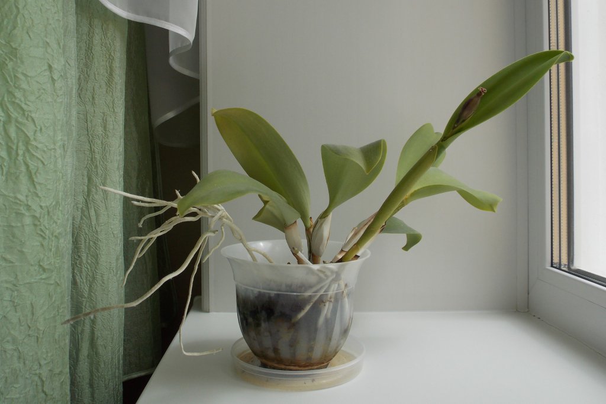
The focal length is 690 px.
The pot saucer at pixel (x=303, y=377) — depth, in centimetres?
Approx. 68.2 centimetres.
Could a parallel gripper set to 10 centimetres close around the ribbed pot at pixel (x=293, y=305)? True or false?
False.
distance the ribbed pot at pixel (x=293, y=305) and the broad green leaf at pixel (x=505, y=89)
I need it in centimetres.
Approx. 28.4 centimetres.
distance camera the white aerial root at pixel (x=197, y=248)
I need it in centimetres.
Approx. 63.3 centimetres.
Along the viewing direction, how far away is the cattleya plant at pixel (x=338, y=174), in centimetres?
Approx. 69.1 centimetres.
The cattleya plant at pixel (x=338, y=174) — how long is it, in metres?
Approx. 0.556 metres.
